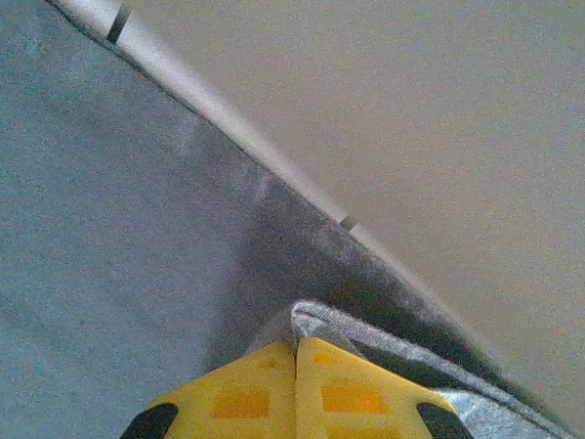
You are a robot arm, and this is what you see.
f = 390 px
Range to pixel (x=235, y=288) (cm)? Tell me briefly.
The z-distance from the camera to pixel (x=235, y=288) is 14.6 centimetres.
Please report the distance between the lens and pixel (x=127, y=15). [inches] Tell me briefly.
The depth of pixel (x=127, y=15) is 4.9 inches.
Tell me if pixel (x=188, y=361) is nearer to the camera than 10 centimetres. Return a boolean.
false
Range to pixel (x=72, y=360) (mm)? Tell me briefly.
Pixel (x=72, y=360) has a depth from the camera of 190 millimetres.
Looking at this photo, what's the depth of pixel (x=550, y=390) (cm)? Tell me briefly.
Seen from the camera, pixel (x=550, y=390) lies at a depth of 12.1 centimetres.
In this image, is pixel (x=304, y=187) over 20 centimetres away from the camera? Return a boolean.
false
